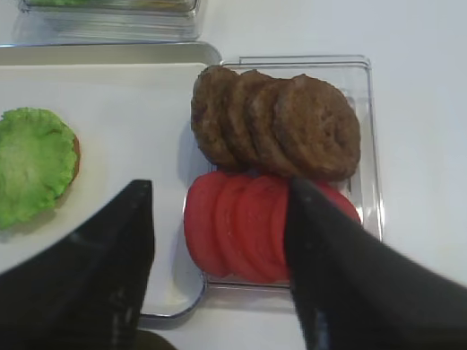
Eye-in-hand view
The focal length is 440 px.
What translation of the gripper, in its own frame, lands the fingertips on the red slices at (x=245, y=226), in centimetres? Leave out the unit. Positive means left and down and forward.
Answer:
-2.0, 11.9, 17.6
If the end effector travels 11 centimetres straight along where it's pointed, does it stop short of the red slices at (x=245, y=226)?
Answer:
Yes
